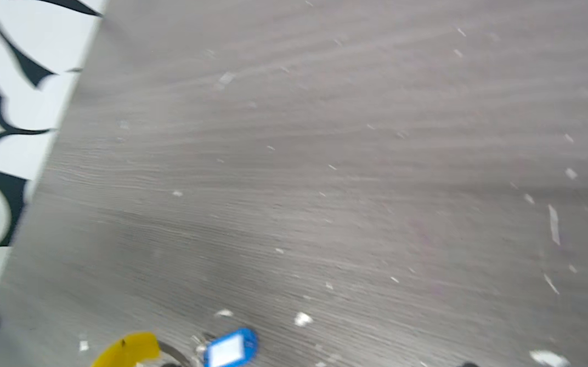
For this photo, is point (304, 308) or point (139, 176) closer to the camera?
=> Point (304, 308)
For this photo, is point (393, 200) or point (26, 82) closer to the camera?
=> Point (393, 200)
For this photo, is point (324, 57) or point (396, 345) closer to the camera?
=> Point (396, 345)
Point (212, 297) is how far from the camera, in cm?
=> Around 30.1 centimeters
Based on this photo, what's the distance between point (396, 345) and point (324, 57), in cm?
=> Around 20.8 centimeters
